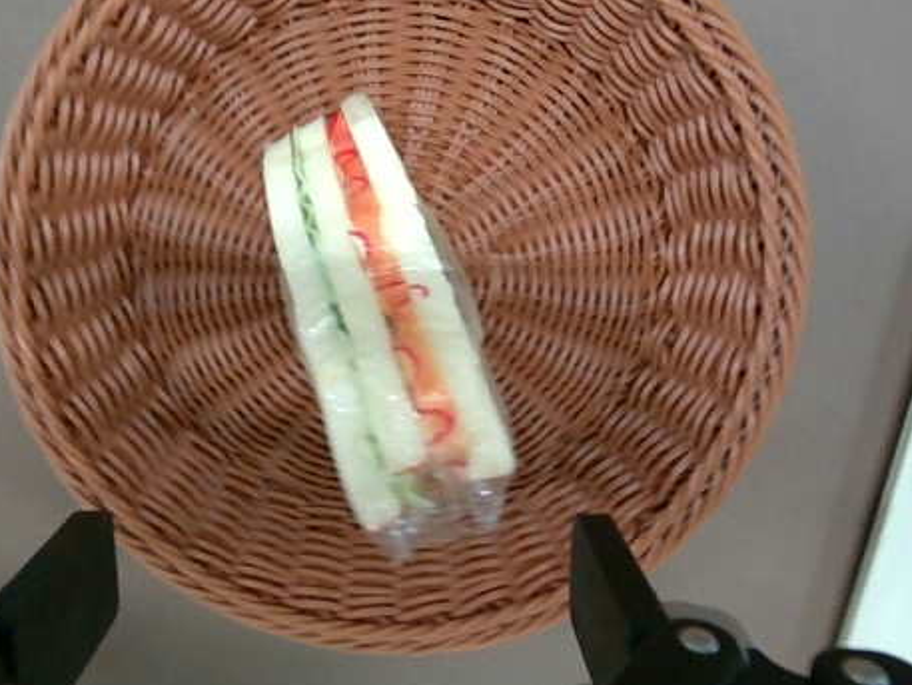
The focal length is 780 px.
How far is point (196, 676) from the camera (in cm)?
36.8
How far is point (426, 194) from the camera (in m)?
0.309
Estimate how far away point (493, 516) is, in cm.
22.0
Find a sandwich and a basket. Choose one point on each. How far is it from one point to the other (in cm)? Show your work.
Sandwich: at (384, 320), depth ≈ 22.5 cm
Basket: at (621, 88), depth ≈ 29.7 cm
Offset in the image plane ≈ 12.3 cm
Depth offset = 29.7 − 22.5 = 7.2 cm
Straight-line distance = √(offset in the image plane² + depth offset²) = √(12.3² + 7.2²) = 14.3 cm
